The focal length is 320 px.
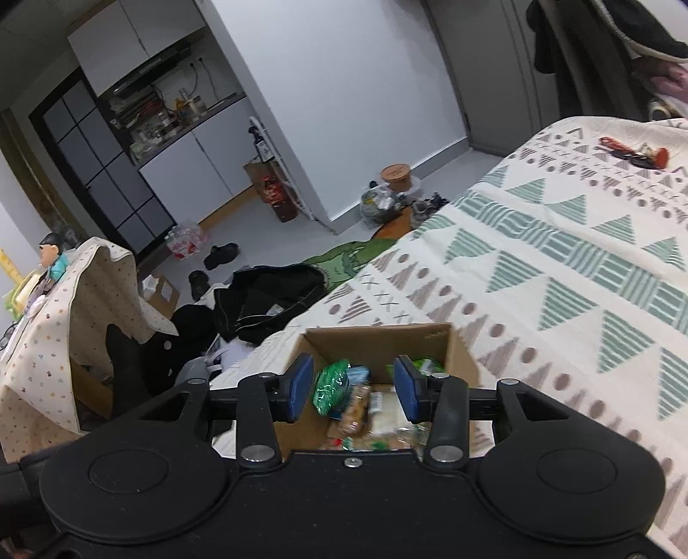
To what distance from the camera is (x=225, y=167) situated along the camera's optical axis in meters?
2.190

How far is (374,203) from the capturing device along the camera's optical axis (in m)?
1.310

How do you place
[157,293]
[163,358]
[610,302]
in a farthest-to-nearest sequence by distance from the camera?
[157,293] > [163,358] > [610,302]

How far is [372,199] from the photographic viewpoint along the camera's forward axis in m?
1.297

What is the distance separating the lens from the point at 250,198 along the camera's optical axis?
2352mm

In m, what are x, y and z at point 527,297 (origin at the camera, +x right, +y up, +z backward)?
(0.200, -0.017, -0.331)

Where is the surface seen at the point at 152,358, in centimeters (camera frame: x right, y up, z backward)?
(-77.0, -29.1, -103.6)

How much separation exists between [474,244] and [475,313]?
0.129 metres

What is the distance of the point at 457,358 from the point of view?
226mm

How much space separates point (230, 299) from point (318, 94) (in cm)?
88.1

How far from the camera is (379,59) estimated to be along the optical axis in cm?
117.5

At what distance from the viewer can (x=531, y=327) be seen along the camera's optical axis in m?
0.301

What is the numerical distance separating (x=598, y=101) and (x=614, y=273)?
0.563 metres

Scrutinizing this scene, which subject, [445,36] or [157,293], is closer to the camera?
[445,36]

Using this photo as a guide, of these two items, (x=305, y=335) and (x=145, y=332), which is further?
(x=145, y=332)

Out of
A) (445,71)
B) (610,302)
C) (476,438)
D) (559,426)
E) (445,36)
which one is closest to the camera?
(559,426)

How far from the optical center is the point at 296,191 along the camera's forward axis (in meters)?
1.560

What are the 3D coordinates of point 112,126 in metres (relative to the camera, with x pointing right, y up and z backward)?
(-2.056, 1.338, -1.912)

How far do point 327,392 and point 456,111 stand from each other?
165.7cm

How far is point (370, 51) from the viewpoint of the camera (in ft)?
3.730

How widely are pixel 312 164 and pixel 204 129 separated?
1306 millimetres

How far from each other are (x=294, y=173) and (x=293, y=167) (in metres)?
0.035

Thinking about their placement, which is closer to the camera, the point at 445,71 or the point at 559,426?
the point at 559,426
